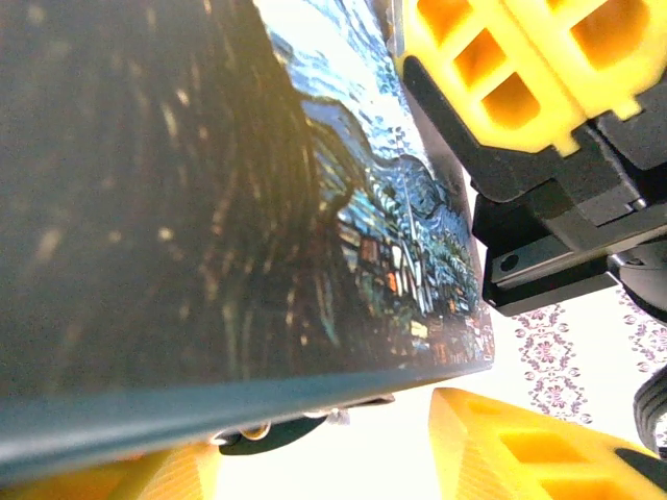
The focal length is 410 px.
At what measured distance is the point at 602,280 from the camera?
10.0 centimetres

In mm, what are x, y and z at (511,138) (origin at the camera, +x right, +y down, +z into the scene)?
(38, -24, 83)

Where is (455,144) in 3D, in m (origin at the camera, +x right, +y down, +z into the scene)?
(0.029, -0.025, 0.093)

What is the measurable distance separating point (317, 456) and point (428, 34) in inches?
5.90

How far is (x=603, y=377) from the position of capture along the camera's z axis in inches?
20.90

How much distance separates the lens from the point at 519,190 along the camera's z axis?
89 mm

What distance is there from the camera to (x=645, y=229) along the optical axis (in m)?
0.08

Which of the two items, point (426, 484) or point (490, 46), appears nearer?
point (490, 46)

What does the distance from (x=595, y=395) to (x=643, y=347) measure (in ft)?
0.28

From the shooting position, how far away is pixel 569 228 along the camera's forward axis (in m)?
0.09

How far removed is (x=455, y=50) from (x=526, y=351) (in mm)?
586

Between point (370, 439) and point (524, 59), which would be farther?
point (370, 439)

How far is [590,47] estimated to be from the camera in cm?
7.0

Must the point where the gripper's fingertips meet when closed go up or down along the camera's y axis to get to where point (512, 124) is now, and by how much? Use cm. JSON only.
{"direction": "up", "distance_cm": 6.1}

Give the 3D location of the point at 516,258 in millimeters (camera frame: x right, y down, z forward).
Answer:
(56, 2, 121)

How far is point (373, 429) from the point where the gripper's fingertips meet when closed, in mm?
131

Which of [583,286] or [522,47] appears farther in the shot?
[583,286]

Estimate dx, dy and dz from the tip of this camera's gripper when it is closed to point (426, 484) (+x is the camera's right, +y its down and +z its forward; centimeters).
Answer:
(6.3, 11.2, 16.3)

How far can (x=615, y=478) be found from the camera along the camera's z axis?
56 mm

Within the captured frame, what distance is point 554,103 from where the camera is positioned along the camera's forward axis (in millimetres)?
76

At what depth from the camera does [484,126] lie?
0.09 meters

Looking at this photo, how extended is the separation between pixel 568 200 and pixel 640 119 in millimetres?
19

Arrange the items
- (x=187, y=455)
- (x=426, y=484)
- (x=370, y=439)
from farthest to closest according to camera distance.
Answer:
(x=426, y=484) > (x=370, y=439) > (x=187, y=455)

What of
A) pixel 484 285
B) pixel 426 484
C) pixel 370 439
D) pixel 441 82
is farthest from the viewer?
pixel 426 484

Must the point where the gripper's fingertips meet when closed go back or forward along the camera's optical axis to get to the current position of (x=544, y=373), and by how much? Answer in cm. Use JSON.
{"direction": "forward", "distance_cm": 46.9}

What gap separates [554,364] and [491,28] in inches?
23.33
